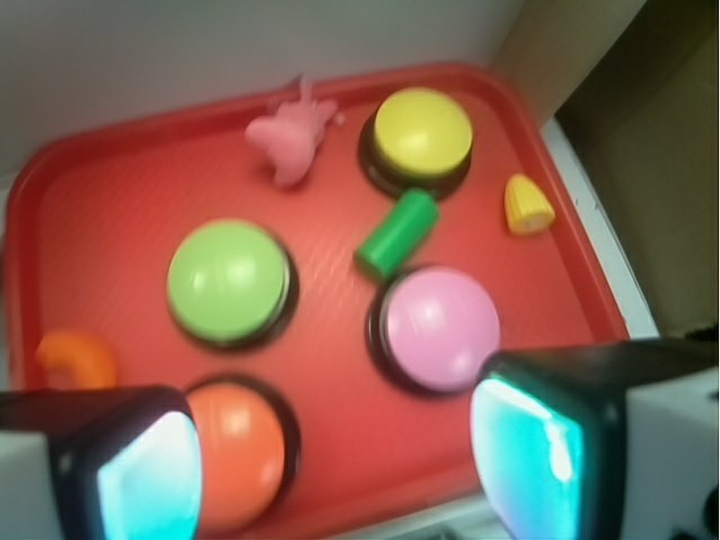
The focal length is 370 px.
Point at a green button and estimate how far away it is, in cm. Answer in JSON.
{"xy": [228, 269], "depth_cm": 22.9}
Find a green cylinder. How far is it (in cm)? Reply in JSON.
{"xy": [413, 216], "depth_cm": 24.8}
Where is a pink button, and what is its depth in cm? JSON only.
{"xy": [441, 331], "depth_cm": 22.8}
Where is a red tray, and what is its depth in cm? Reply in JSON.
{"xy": [104, 207], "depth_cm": 26.7}
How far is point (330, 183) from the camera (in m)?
0.279
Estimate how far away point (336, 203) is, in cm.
27.5
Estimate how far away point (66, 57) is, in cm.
21.6
